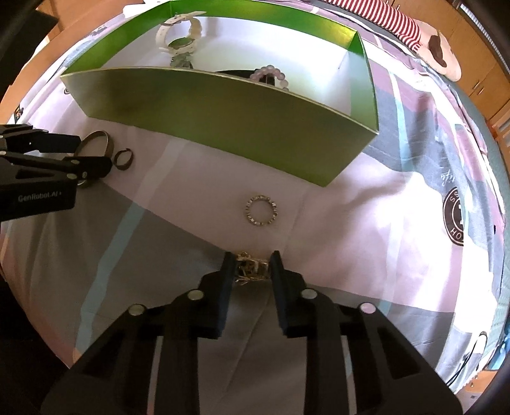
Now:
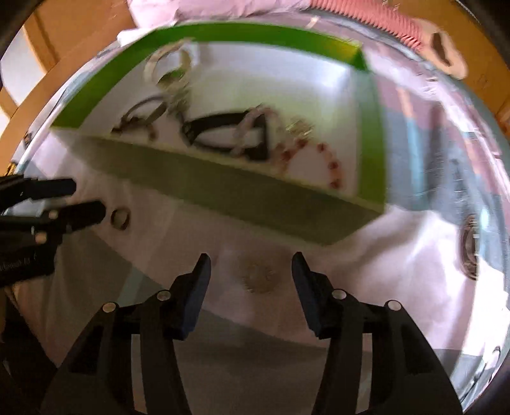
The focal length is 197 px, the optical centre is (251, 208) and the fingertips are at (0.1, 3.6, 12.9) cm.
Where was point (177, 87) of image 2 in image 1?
[185, 52]
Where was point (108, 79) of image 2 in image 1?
[121, 39]
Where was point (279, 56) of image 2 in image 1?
[282, 36]
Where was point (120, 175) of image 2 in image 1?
[125, 122]
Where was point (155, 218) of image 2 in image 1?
[159, 157]
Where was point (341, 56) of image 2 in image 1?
[338, 41]
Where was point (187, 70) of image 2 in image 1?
[195, 39]
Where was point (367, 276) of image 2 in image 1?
[359, 219]
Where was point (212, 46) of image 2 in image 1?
[221, 21]
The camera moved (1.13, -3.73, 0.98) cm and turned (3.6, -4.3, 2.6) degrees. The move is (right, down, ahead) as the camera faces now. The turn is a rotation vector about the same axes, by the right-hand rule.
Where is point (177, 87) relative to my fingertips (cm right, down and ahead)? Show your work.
Same point in image 1: (185, 52)
Lens distortion: too large to triangulate
Depth ≈ 19.3 cm
Right of the camera ≈ -9.0 cm
Down from the camera ≈ -14.5 cm
From the fingertips = (right, down, depth) − fingertips = (-9.0, -14.5, 19.3) − (0.1, 3.6, 12.9) = (-9.1, -18.1, 6.4) cm
Between the fingers? no
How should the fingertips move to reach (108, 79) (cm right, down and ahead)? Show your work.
Same point in image 1: (121, 39)
Lens distortion: too large to triangulate
Depth ≈ 14.7 cm
Right of the camera ≈ -17.0 cm
Down from the camera ≈ -15.3 cm
From the fingertips = (right, down, depth) − fingertips = (-17.0, -15.3, 14.7) − (0.1, 3.6, 12.9) = (-17.1, -18.9, 1.8) cm
Between the fingers? no
